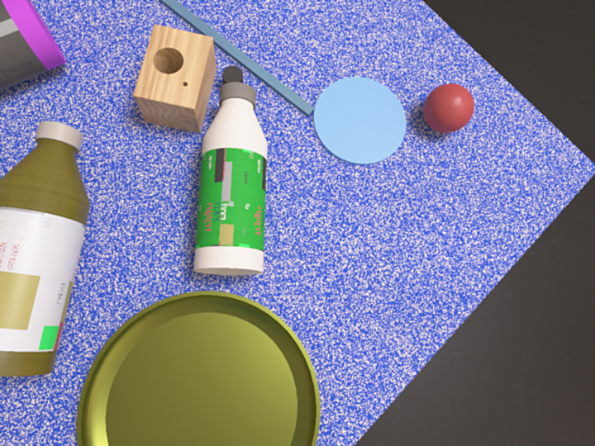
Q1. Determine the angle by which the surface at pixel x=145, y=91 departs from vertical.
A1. 90°

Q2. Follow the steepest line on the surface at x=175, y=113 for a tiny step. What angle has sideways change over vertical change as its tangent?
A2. 0°

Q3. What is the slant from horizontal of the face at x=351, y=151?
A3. 0°

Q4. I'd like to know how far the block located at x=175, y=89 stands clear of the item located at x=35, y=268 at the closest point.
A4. 4.7 cm

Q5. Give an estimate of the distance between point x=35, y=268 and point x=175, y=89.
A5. 16.2 cm

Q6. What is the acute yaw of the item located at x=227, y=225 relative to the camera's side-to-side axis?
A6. 89°

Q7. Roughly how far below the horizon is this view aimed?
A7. 76°

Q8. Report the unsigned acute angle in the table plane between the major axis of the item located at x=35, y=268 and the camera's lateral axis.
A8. 84°

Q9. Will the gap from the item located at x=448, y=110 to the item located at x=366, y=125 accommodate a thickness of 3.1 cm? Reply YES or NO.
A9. NO

